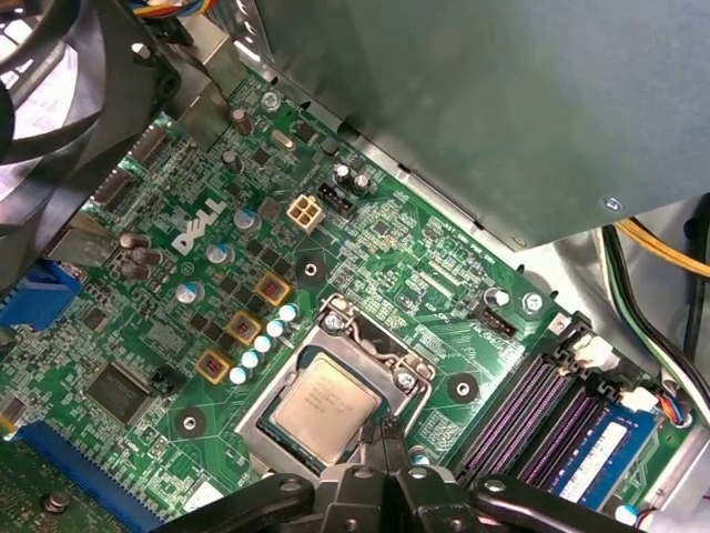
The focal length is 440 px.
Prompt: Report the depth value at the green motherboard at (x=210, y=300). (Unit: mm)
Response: 174 millimeters

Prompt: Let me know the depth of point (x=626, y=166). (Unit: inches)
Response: 3.7 inches

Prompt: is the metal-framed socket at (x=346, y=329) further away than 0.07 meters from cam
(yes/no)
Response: Yes

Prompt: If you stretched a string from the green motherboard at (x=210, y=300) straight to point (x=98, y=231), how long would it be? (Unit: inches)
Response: 1.9 inches

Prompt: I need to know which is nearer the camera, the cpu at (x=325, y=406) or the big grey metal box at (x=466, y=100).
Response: The big grey metal box

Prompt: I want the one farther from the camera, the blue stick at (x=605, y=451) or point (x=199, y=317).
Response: Point (x=199, y=317)

